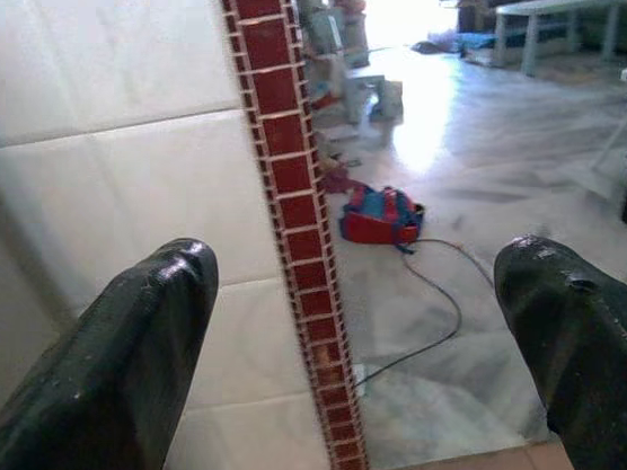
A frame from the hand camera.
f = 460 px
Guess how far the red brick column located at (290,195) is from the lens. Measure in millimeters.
About 581 mm.
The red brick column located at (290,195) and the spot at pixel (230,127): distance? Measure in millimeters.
About 107 mm.
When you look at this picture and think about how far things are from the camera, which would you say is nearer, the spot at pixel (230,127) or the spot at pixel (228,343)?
The spot at pixel (230,127).
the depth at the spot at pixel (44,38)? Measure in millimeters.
About 480 mm.
